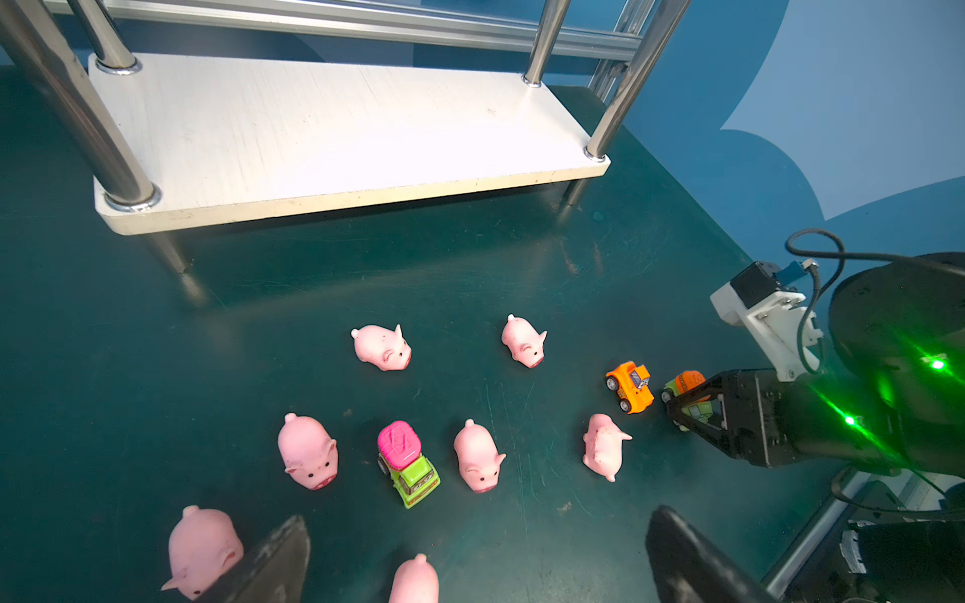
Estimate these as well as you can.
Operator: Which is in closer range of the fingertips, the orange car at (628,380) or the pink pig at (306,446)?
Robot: The pink pig
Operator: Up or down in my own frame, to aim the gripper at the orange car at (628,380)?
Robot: Down
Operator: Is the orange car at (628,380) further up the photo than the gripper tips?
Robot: Yes
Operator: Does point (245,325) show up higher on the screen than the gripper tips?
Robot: Yes
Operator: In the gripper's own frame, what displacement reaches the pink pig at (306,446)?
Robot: 109 mm left, 75 mm down, 109 mm forward
